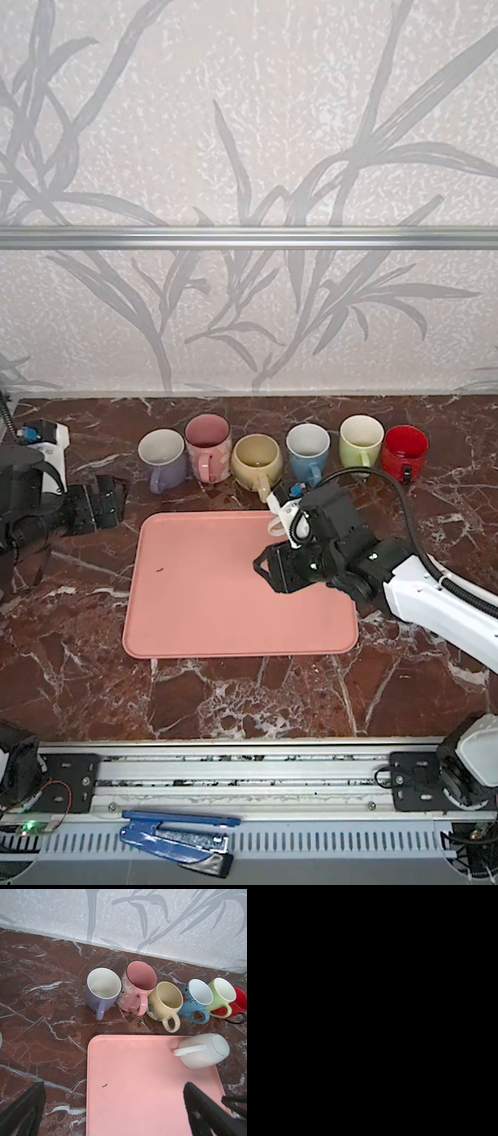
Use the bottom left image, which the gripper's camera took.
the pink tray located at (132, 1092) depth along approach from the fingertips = 15.8 centimetres.
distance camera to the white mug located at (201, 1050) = 34.3 centimetres.
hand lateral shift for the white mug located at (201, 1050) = 21.5 centimetres to the right.
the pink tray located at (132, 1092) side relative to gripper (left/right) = Right.
